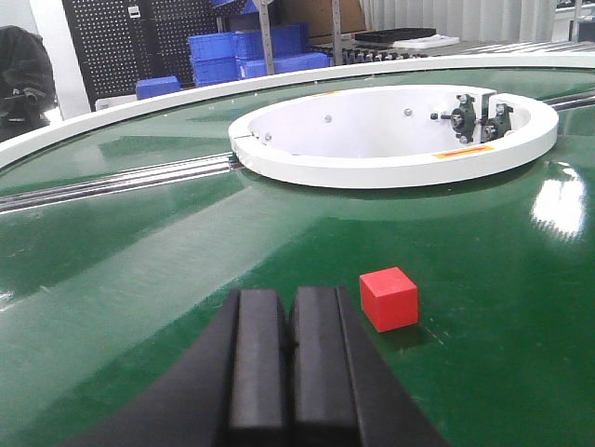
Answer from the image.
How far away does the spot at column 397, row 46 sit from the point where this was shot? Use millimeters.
approximately 2737 mm
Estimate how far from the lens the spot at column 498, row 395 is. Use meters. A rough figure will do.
approximately 0.30 m
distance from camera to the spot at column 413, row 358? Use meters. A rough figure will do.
approximately 0.34 m
